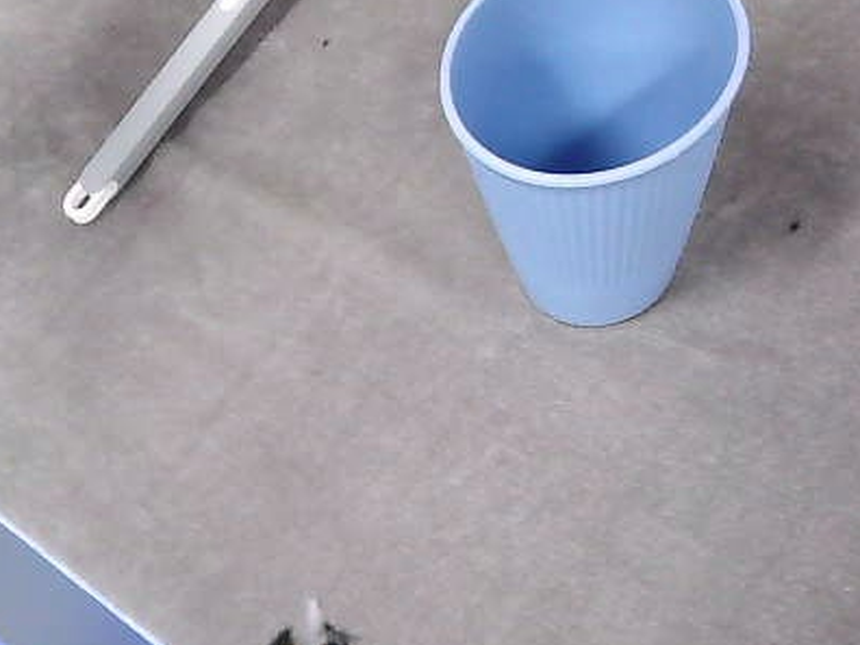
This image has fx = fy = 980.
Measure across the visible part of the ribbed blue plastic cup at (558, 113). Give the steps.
True span ≈ 7.8 cm
Edge pixels: (441, 73), (710, 165)
Apparent span = sqrt((710 - 441)^2 + (165 - 73)^2) = 284 px
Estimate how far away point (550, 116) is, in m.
0.326
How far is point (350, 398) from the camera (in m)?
0.378
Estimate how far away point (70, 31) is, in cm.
49.2
